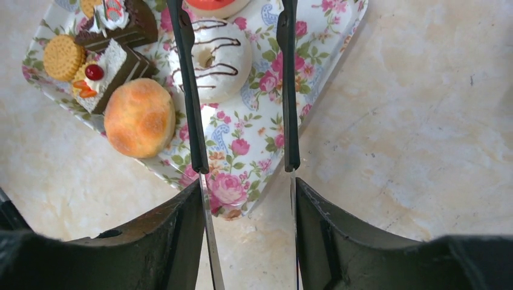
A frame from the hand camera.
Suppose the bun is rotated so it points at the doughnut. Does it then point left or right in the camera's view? right
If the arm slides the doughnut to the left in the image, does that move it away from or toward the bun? toward
